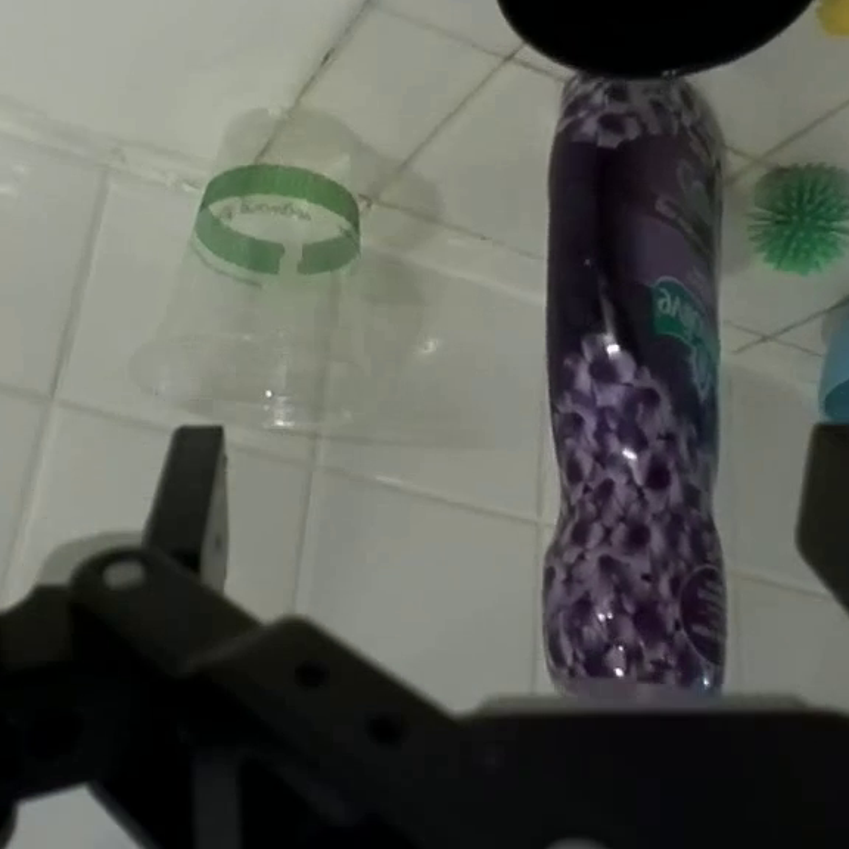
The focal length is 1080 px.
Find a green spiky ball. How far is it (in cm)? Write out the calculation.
Pixel: (804, 220)
Opposite edges: (803, 162), (803, 274)
Size in the image = 274 - 162 = 112 px
Actual size ~ 4.2 cm
Distance = focal length * actual size / size in the image = 1080 * 4.2 / 112 = 40.5 cm
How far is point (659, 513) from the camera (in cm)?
30.3
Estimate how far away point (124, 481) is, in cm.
41.6
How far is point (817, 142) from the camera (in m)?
0.390
